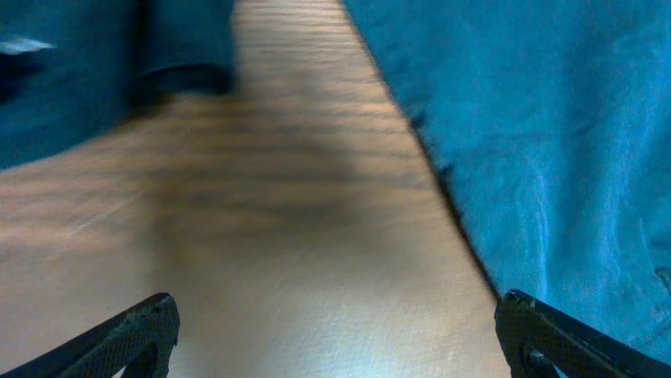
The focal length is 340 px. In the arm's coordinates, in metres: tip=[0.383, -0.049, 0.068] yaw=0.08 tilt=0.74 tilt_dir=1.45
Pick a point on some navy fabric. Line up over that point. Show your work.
Navy fabric: at (527, 79)
Going straight down, the gripper lands at: (307, 297)
Error right in the image ≈ 0.128 m
Error up in the image ≈ 0.128 m
Image right, in the arm's axes = (cos(yaw), sin(yaw)) = (cos(0.08), sin(0.08)) = (0.997, 0.080)
Image up, in the arm's axes = (-sin(yaw), cos(yaw)) = (-0.080, 0.997)
Move = error right × image right + error up × image up = 0.128 × (0.997, 0.080) + 0.128 × (-0.080, 0.997) = (0.117, 0.138) m
Target = tip + move = (0.383, -0.049) + (0.117, 0.138) = (0.500, 0.089) m
Distance to move = √(0.117² + 0.138²) = 0.181 m
Already lined up (within 0.02 m)? 0.181 ≥ 0.02, so no
